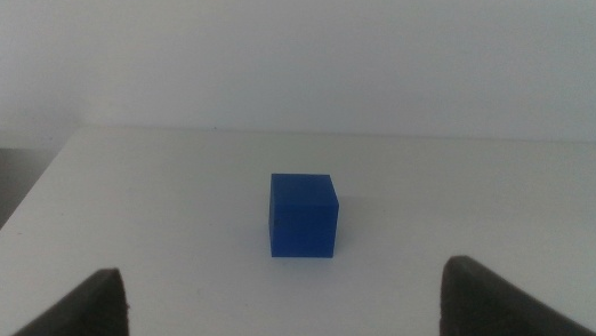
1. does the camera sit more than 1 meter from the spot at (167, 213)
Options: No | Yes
No
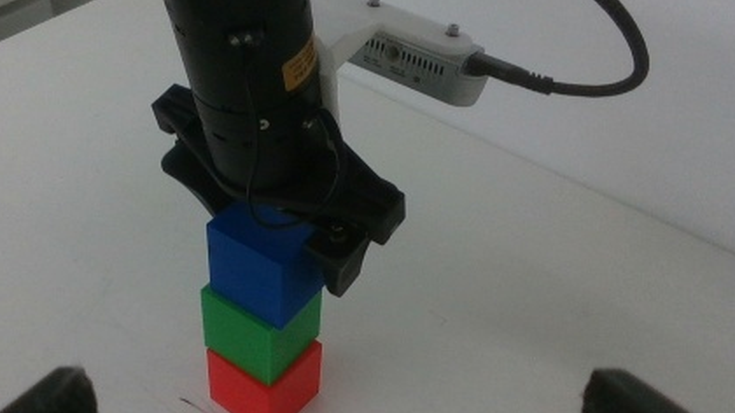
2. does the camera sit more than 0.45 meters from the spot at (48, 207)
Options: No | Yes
Yes
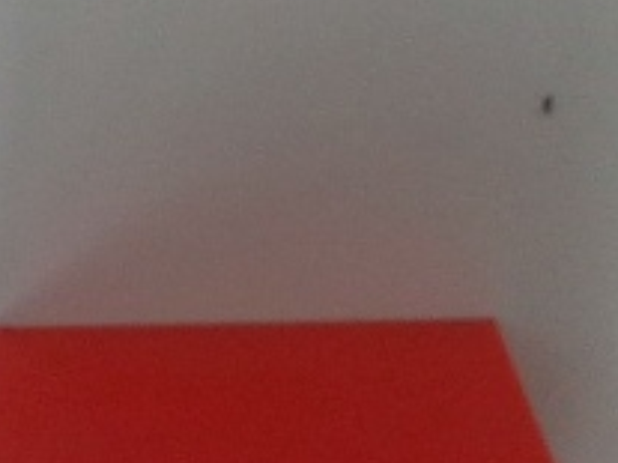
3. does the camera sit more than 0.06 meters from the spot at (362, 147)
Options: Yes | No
Yes
